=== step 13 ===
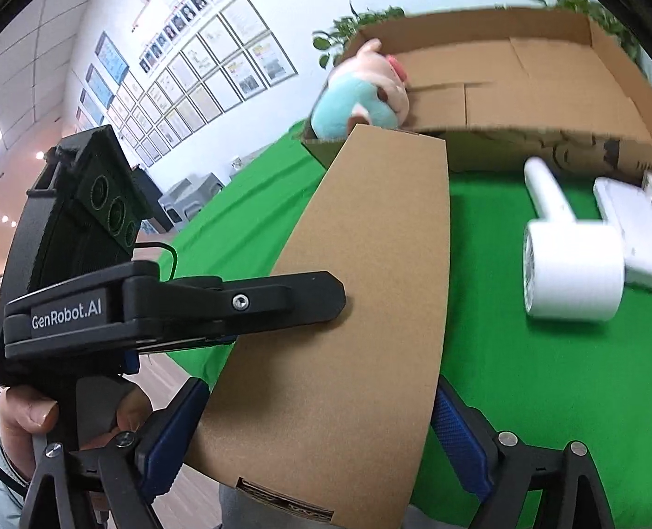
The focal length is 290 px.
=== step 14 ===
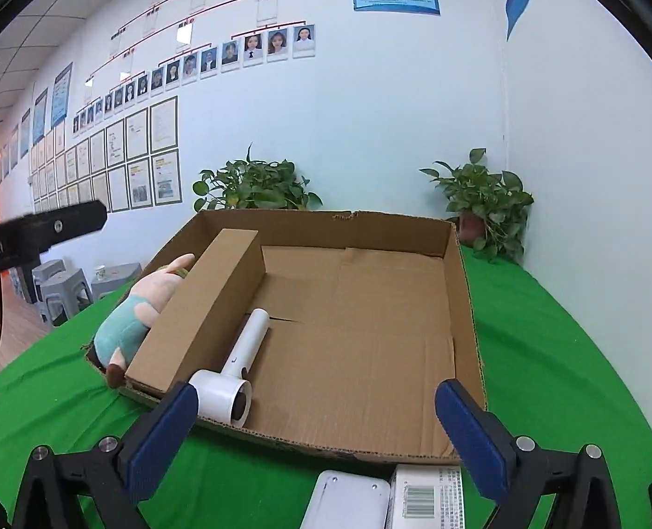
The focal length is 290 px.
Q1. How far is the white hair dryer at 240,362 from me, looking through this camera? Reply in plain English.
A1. The white hair dryer at 240,362 sits about 28.8 centimeters away.

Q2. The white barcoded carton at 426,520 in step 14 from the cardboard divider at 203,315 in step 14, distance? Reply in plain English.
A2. I get 29.9 centimeters.

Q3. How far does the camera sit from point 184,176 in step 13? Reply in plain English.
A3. 275.8 centimeters.

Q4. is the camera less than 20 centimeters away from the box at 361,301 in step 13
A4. yes

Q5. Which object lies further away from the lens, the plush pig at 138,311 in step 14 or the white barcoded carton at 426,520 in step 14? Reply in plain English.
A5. The plush pig is further.

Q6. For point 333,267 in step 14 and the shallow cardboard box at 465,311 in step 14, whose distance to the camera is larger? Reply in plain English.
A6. Looks like point 333,267 in step 14.

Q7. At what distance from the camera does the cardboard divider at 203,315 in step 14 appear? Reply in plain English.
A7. 29.4 centimeters, roughly.

